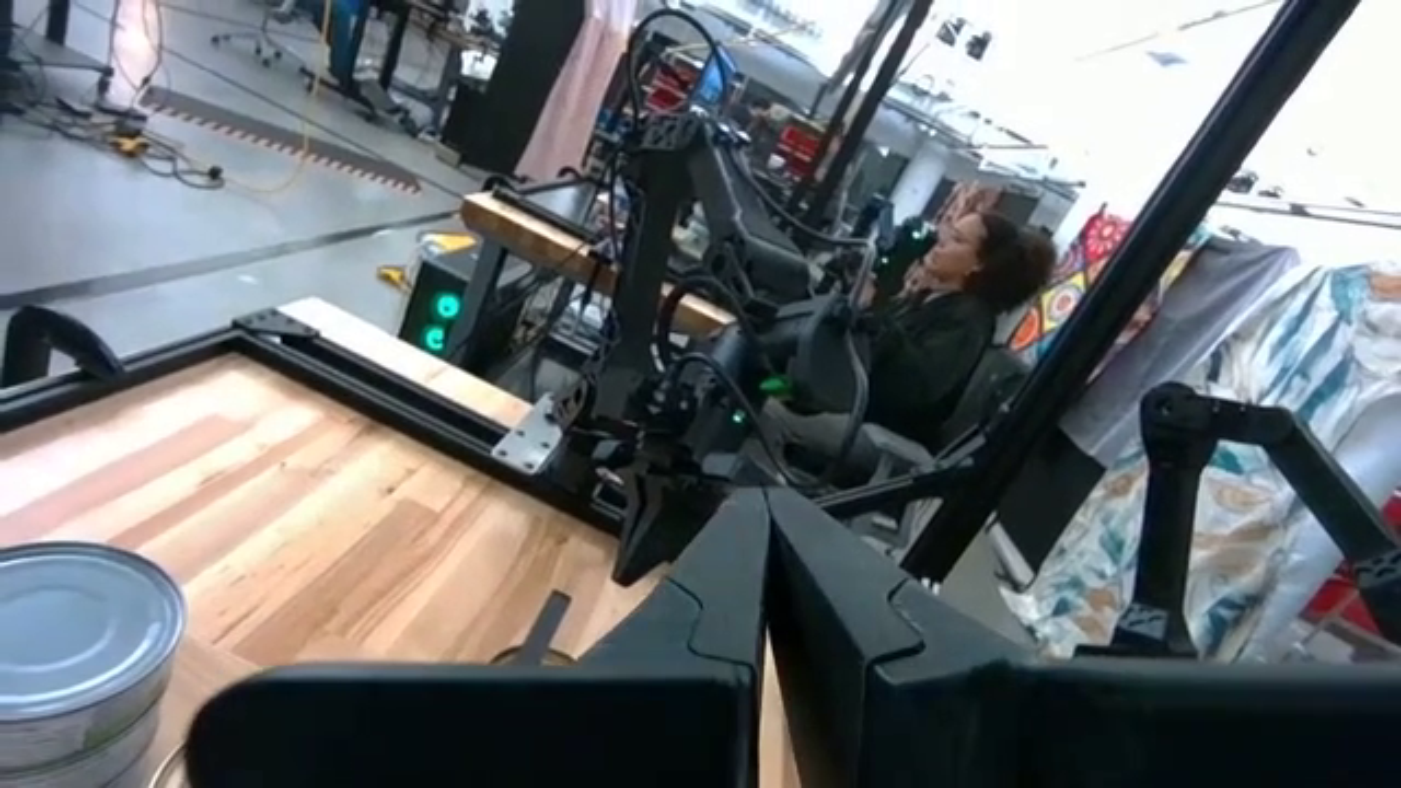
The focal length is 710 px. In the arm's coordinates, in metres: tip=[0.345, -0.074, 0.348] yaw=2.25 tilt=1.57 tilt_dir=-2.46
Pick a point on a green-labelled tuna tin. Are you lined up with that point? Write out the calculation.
Green-labelled tuna tin: pixel (90, 600)
Going straight down, the gripper lands: below the picture
Offset right in the picture ≈ -0.183 m
Offset up in the picture ≈ 0.140 m
Picture right, in the arm's axes = (cos(yaw), sin(yaw)) = (cos(2.25), sin(2.25)) = (-0.628, 0.778)
Picture up, in the arm's axes = (-sin(yaw), cos(yaw)) = (-0.778, -0.628)
Move = offset right × picture right + offset up × picture up = -0.183 × (-0.628, 0.778) + 0.140 × (-0.778, -0.628) = (0.006, -0.230) m
Target = tip + move = (0.345, -0.074) + (0.006, -0.230) = (0.351, -0.304) m
Distance to move = √(0.006² + (-0.230)²) = 0.230 m
Lined up (within 0.02 m)? 0.230 ≥ 0.02, so no
